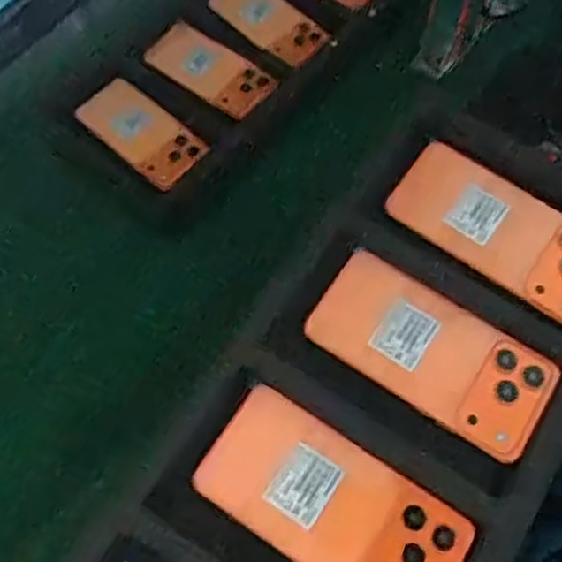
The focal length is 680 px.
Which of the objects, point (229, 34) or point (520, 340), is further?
point (229, 34)

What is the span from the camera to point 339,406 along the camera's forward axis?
438 millimetres

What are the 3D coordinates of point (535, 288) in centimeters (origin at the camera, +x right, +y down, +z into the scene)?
(17.8, 0.5, 45.9)

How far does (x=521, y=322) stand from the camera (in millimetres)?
445

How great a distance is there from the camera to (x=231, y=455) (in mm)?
433

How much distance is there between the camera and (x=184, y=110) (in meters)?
0.806

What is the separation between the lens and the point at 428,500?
41.5cm

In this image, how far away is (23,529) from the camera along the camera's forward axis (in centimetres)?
70.7

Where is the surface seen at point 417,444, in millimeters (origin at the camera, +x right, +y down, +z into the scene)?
(86, 103, 426)

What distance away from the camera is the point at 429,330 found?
1.486ft

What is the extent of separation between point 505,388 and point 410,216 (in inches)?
5.79

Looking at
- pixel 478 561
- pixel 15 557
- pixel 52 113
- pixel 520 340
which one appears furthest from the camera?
pixel 52 113

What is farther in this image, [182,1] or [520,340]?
[182,1]

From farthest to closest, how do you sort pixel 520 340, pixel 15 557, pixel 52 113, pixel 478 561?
pixel 52 113
pixel 15 557
pixel 520 340
pixel 478 561

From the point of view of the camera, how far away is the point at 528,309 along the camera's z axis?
448mm

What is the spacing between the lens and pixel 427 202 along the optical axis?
499 mm

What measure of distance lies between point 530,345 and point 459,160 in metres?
0.146

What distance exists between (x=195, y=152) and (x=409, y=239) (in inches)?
14.57

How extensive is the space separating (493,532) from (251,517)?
0.146 metres

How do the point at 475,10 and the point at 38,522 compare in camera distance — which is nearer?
the point at 38,522

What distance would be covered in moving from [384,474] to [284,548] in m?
0.073

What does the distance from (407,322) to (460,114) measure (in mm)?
399

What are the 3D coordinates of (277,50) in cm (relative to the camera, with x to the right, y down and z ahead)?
(-0.4, -28.2, 81.8)
